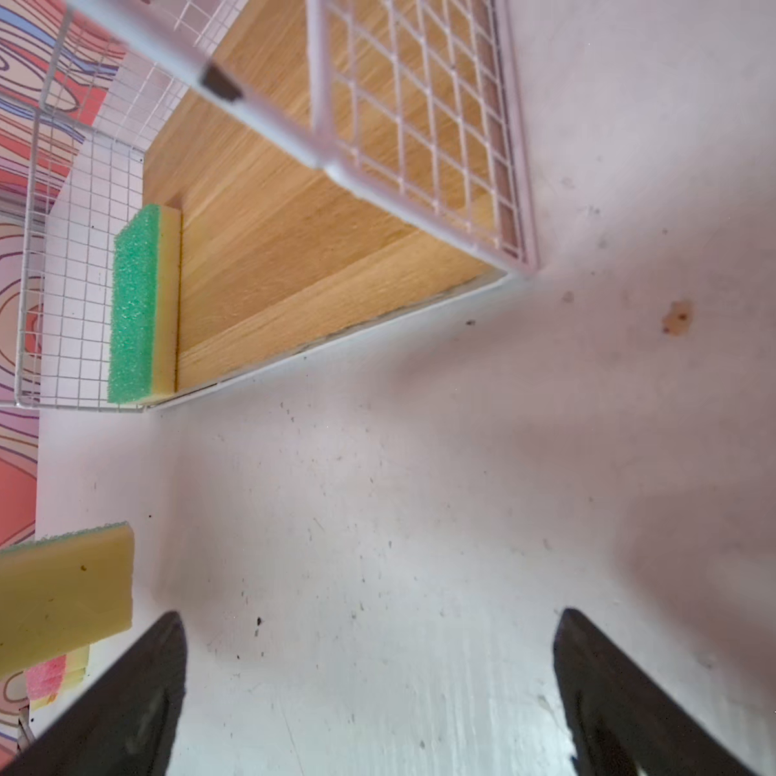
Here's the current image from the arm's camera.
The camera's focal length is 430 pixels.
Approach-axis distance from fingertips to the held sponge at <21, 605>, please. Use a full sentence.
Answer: The along-axis distance from the fingertips to the held sponge at <21, 605> works out to 11.1 cm.
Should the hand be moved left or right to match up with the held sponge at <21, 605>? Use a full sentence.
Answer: Relative to the gripper, the held sponge at <21, 605> is on the left.
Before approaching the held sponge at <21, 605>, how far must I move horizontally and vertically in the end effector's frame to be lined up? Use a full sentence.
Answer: The alignment correction needed for the held sponge at <21, 605> in the gripper frame is 20.6 cm left and 13.4 cm down.
